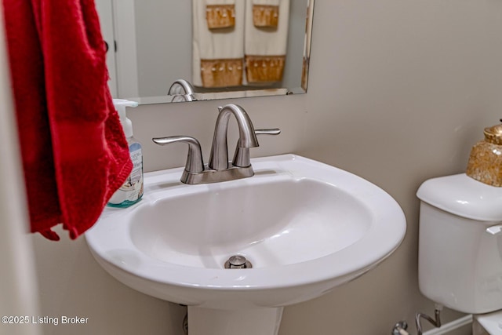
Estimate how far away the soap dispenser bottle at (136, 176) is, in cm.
75.9
